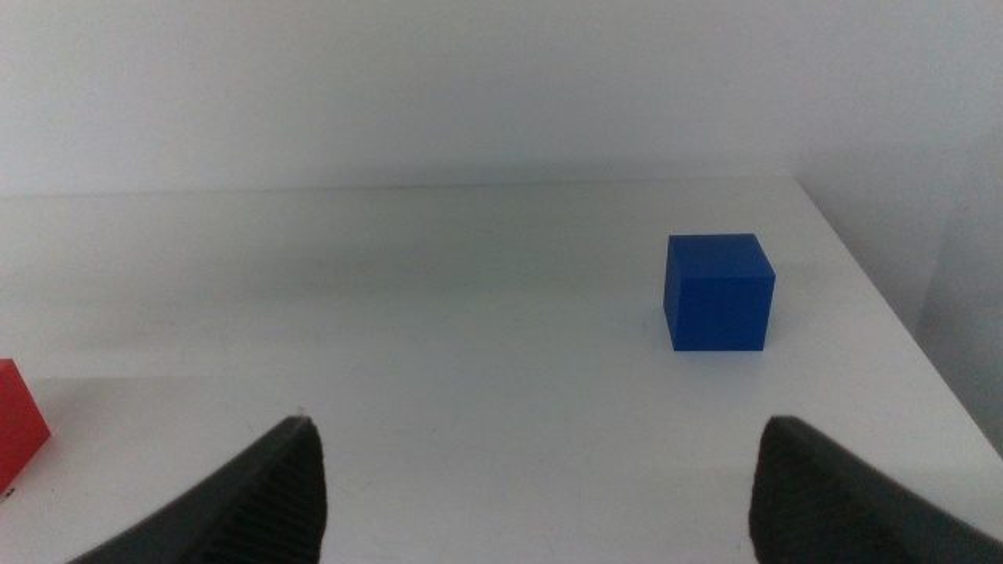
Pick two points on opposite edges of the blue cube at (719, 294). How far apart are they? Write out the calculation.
Real span ~ 6.9 cm
Opposite edges: (719, 234), (719, 350)
Span in pixels = 350 - 234 = 116 px
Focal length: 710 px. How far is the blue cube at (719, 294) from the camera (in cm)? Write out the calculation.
Depth = focal length * real span / span in pixels = 710 * 6.9 / 116 = 42.2 cm
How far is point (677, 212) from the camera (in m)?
0.581
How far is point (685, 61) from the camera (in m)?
0.581
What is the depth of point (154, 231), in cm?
57.9
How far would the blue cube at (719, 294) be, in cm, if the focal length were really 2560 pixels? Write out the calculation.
Depth = focal length * real span / span in pixels = 2560 * 6.9 / 116 = 152.3 cm
